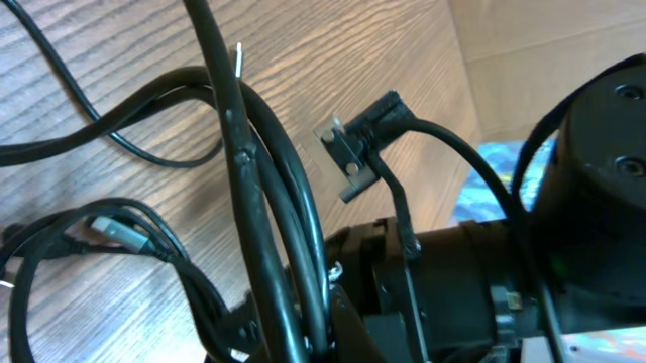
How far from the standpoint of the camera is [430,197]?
573 millimetres

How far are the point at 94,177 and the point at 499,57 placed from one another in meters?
0.768

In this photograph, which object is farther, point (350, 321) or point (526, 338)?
point (526, 338)

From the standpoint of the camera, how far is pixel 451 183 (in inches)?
25.46

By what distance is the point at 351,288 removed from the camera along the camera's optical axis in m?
0.136

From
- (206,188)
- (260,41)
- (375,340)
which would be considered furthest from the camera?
(260,41)

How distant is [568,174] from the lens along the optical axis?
9.7cm

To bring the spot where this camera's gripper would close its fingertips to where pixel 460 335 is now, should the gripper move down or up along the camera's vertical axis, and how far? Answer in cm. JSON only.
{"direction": "down", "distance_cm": 3.3}

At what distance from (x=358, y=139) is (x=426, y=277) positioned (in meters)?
0.069

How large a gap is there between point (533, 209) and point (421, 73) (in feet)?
1.567

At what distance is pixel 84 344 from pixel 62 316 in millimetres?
23

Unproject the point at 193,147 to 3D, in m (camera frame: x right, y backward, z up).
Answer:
(-0.101, -0.253, 0.027)

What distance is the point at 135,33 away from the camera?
8.82 inches

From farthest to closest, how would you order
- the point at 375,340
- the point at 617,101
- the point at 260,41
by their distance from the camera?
the point at 260,41
the point at 375,340
the point at 617,101

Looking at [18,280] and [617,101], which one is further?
[18,280]

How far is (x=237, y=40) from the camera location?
286mm

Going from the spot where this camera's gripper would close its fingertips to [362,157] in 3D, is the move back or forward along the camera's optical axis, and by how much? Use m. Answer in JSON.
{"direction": "forward", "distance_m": 0.056}

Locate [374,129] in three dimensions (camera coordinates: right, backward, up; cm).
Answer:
(2.3, -14.8, 2.4)

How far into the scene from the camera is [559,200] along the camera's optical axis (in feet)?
0.351

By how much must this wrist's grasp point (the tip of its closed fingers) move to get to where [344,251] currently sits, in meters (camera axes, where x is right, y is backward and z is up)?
(0.010, -0.050, 0.003)

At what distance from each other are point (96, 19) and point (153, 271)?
17.0cm

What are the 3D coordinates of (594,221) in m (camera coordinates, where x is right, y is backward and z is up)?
(0.082, -0.098, -0.012)

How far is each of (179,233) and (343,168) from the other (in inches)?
6.06

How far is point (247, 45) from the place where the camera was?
0.964ft

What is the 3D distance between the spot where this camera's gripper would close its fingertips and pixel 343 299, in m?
0.017

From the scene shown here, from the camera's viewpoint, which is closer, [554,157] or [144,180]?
[554,157]

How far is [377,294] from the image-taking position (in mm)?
133
